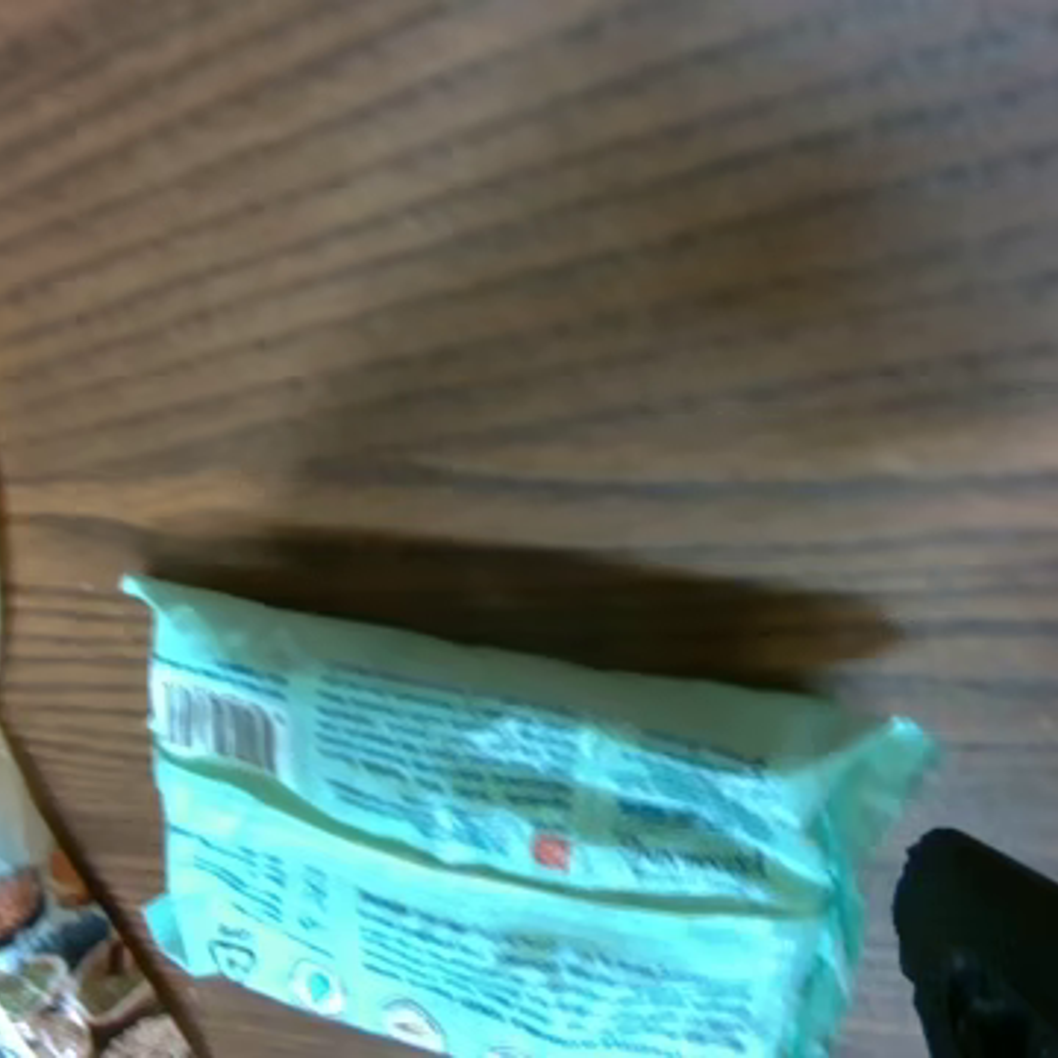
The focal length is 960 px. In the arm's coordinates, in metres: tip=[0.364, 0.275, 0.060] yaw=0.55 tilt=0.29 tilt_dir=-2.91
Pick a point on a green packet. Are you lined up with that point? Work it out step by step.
Green packet: pixel (515, 850)
Spot straight below the gripper: (543, 643)
Gap right in the picture ≈ -0.001 m
Gap up in the picture ≈ -0.029 m
Picture right, in the arm's axes = (cos(yaw), sin(yaw)) = (cos(0.55), sin(0.55)) = (0.853, 0.523)
Picture up, in the arm's axes = (-sin(yaw), cos(yaw)) = (-0.523, 0.853)
Move = gap right × picture right + gap up × picture up = -0.001 × (0.853, 0.523) + (-0.029) × (-0.523, 0.853) = (0.014, -0.025) m
Target = tip + move = (0.364, 0.275) + (0.014, -0.025) = (0.378, 0.250) m
Distance to move = √(0.014² + (-0.025)²) = 0.029 m
Lined up (within 0.02 m)? 0.029 ≥ 0.02, so no
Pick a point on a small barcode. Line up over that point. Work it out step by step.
Small barcode: pixel (221, 724)
Spot straight below the gripper: (543, 643)
Gap right in the picture ≈ -0.054 m
Gap up in the picture ≈ -0.021 m
Picture right, in the arm's axes = (cos(yaw), sin(yaw)) = (cos(0.55), sin(0.55)) = (0.853, 0.523)
Picture up, in the arm's axes = (-sin(yaw), cos(yaw)) = (-0.523, 0.853)
Move = gap right × picture right + gap up × picture up = -0.054 × (0.853, 0.523) + (-0.021) × (-0.523, 0.853) = (-0.035, -0.046) m
Target = tip + move = (0.364, 0.275) + (-0.035, -0.046) = (0.329, 0.229) m
Distance to move = √((-0.035)² + (-0.046)²) = 0.058 m
Lined up before the move (within 0.02 m)? 0.058 ≥ 0.02, so no
